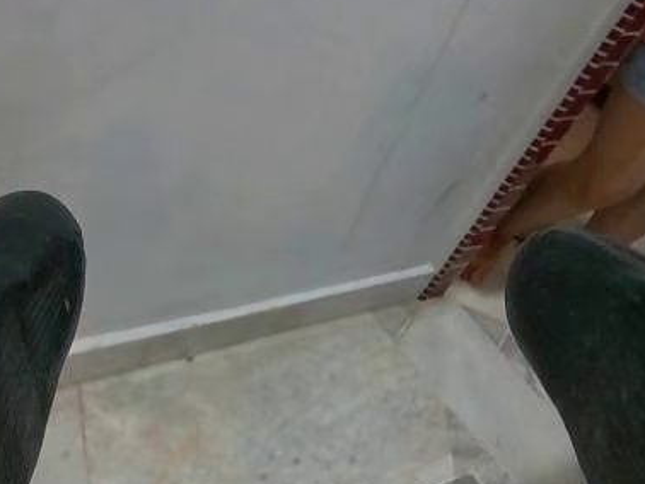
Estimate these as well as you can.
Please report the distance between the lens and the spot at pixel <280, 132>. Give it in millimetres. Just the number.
812
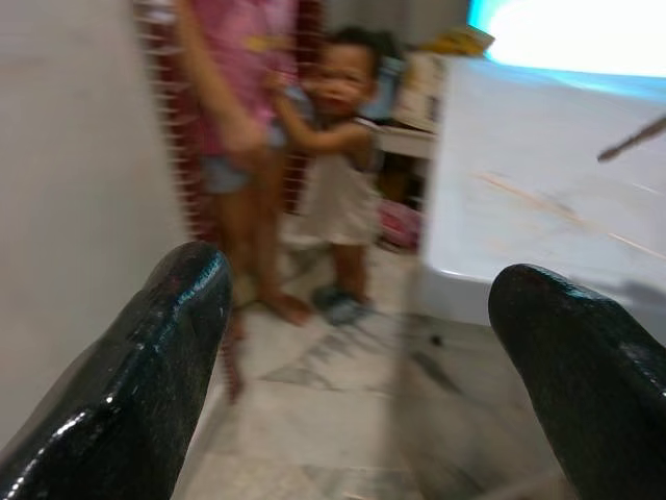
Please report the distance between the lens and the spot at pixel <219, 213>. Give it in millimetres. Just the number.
874
